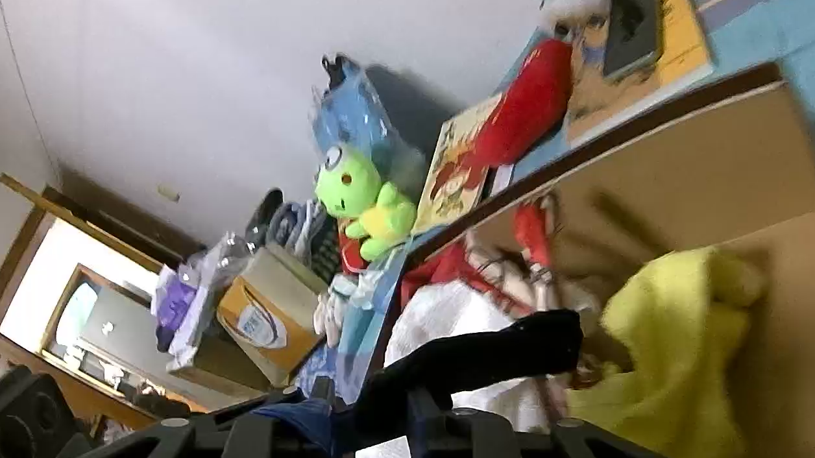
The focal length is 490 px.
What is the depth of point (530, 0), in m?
0.568
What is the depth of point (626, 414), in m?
0.208
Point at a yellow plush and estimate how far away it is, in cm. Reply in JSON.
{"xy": [686, 343], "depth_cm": 19.6}
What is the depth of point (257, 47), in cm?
83.2
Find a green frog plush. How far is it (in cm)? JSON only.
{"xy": [368, 200], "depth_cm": 71.8}
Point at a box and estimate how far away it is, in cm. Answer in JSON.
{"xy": [699, 161], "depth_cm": 21.7}
